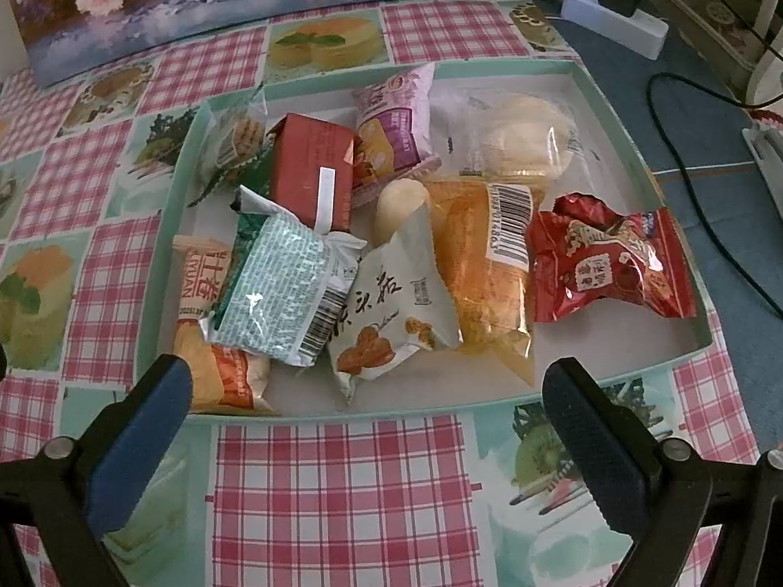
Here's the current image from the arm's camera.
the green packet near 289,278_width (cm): 5.3
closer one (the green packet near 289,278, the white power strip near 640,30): green packet
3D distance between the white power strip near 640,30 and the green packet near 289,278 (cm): 40.0
